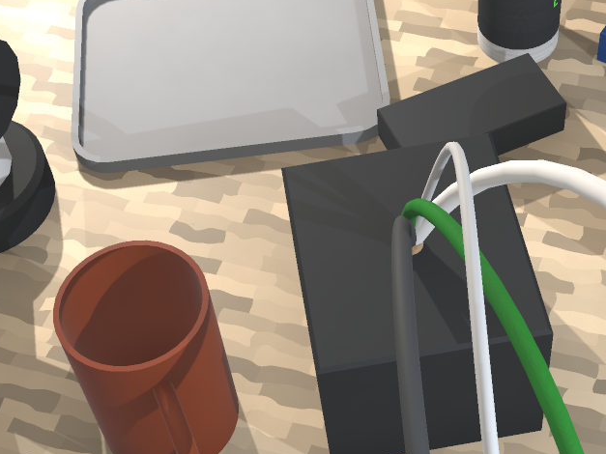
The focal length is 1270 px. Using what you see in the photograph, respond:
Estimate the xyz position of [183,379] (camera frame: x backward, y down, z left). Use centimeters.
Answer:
(-61.4, 7.3, 5.8)

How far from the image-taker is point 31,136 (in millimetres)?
791

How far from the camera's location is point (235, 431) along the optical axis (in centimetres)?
69.3

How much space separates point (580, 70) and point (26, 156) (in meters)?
0.359

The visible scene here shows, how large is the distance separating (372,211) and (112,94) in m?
0.272

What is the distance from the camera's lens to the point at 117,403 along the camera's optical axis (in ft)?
2.033

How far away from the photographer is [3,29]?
90.2 centimetres

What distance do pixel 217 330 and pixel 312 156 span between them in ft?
0.656

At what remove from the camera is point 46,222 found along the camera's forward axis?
79.3 cm

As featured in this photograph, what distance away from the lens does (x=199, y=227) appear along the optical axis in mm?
780

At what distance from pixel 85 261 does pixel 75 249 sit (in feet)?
0.485

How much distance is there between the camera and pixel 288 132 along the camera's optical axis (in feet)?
2.674

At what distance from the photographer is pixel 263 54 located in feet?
2.820

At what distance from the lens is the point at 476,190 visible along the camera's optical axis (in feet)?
1.893

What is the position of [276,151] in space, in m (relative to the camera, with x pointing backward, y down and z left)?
(-0.808, -0.048, 0.017)

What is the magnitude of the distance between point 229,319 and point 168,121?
161mm

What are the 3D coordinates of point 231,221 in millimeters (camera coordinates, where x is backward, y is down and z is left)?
(-780, -3, 44)
